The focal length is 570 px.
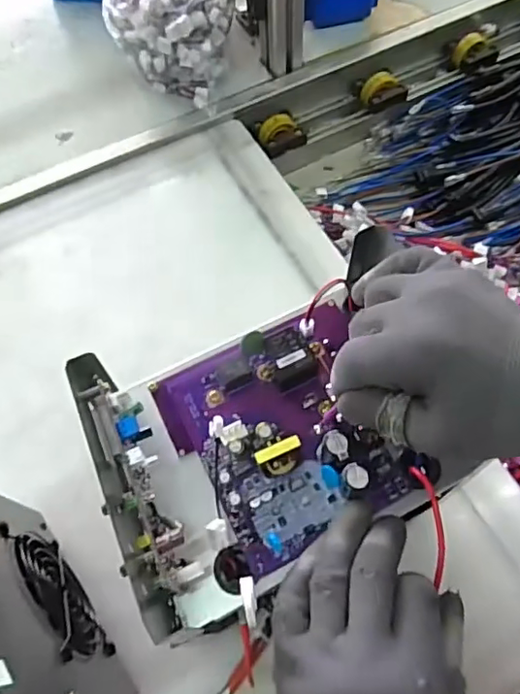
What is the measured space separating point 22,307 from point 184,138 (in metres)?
0.261

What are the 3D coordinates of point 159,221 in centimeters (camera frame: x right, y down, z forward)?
(-10.6, -13.3, 59.8)

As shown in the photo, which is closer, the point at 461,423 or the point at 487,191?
the point at 461,423

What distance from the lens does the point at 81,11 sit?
2.497ft

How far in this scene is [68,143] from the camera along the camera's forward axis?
63.9cm

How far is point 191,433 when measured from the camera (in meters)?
0.346

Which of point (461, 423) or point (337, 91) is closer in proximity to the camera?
point (461, 423)

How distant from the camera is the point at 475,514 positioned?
0.454 m

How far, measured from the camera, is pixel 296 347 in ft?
1.138

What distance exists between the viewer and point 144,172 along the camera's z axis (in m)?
0.625

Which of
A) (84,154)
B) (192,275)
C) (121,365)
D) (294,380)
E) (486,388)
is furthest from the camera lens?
(84,154)

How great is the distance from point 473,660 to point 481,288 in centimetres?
28.6

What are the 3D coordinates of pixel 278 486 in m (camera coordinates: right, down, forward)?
(0.011, 0.079, 0.327)

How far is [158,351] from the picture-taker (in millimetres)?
530

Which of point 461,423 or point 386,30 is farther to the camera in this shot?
point 386,30

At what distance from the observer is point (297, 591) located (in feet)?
0.956

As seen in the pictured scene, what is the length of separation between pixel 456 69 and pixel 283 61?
243mm

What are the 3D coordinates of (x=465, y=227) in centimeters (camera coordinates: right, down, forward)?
(23.1, -13.5, 62.8)

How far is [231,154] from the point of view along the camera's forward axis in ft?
2.046

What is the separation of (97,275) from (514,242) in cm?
45.0

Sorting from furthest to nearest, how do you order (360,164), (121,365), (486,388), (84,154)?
1. (360,164)
2. (84,154)
3. (121,365)
4. (486,388)

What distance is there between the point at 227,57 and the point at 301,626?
2.048 ft

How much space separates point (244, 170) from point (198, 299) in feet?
0.543
